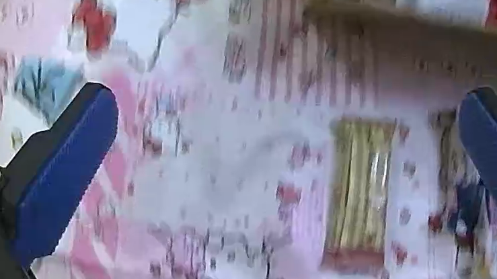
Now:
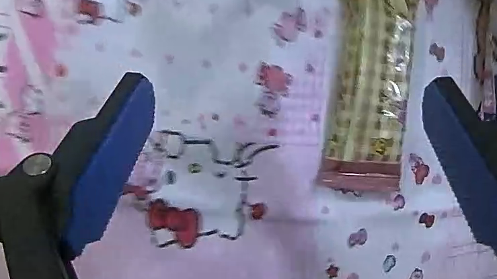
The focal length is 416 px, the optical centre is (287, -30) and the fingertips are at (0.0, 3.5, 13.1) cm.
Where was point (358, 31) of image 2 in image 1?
[348, 157]
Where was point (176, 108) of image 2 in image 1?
[218, 215]
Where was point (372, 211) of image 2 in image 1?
out of view
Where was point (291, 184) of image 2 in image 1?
[302, 266]
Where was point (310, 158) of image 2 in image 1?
[316, 248]
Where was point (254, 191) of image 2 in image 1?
[275, 273]
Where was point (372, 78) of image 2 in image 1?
[359, 190]
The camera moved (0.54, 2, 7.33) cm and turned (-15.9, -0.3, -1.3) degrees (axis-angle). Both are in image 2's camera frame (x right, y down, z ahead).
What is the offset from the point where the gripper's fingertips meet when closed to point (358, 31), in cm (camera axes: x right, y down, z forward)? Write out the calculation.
Match in image 1: (348, 157)
Lens distortion: too large to triangulate
Depth ≈ 18.1 cm
Right of the camera = (x − centre x) × depth / focal length = (358 − 287) × 18.1 / 416 = 3.1 cm
Down from the camera = (y − centre y) × depth / focal length = (31 − (-30)) × 18.1 / 416 = 2.7 cm
Offset = (right, down, depth) − fingertips = (3.1, 2.7, 18.1) − (0.0, 3.5, 13.1) = (3.1, -0.8, 5.0) cm
Between the fingers? no
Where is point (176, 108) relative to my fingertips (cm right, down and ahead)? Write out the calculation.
Match in image 1: (218, 215)
Lens distortion: too large to triangulate
Depth ≈ 16.0 cm
Right of the camera ≈ -4.5 cm
Down from the camera ≈ 5.7 cm
Offset = (right, down, depth) − fingertips = (-4.5, 5.7, 16.0) − (0.0, 3.5, 13.1) = (-4.5, 2.2, 2.9) cm
Between the fingers? no
